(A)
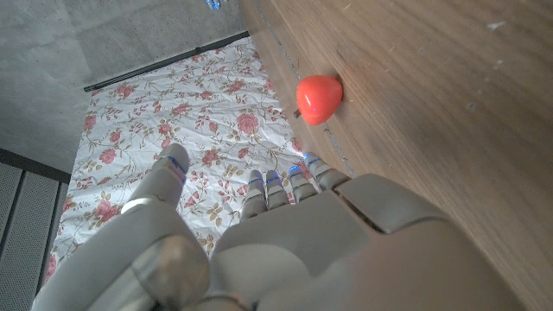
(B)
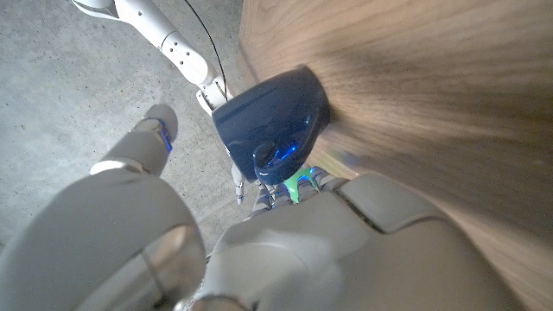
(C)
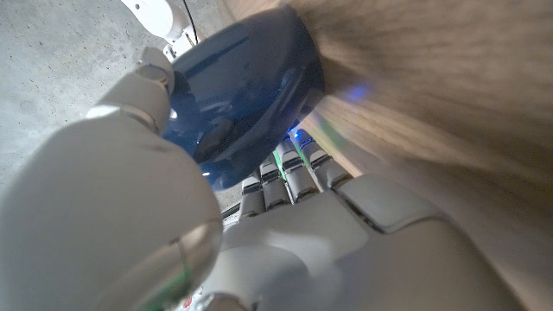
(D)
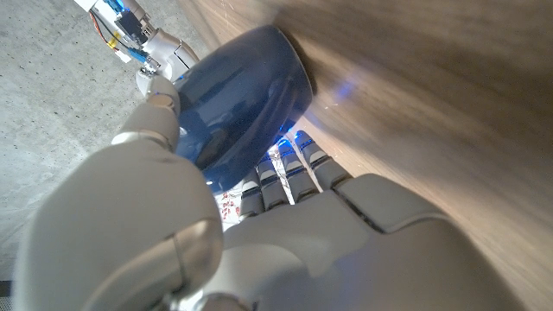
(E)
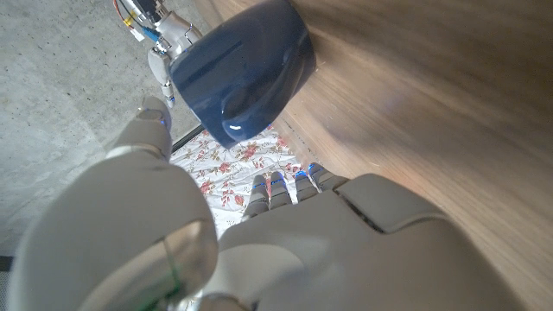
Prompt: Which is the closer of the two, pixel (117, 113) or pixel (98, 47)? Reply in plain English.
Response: Pixel (98, 47), it seems.

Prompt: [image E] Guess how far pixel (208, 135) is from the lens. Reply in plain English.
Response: The depth is 100 centimetres.

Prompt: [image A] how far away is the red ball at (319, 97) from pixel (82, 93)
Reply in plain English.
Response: About 137 centimetres apart.

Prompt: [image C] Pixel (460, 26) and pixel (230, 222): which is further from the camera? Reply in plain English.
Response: I think pixel (230, 222).

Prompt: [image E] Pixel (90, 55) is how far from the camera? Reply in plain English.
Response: About 72 centimetres from the camera.

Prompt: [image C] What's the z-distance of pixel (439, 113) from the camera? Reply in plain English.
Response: 6 centimetres, roughly.

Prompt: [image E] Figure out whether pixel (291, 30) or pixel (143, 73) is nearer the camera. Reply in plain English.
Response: pixel (291, 30)

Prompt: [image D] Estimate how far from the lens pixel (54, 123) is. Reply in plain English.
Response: I'd say 74 centimetres.

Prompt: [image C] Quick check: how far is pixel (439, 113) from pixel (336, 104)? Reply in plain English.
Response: It comes to 8 centimetres.

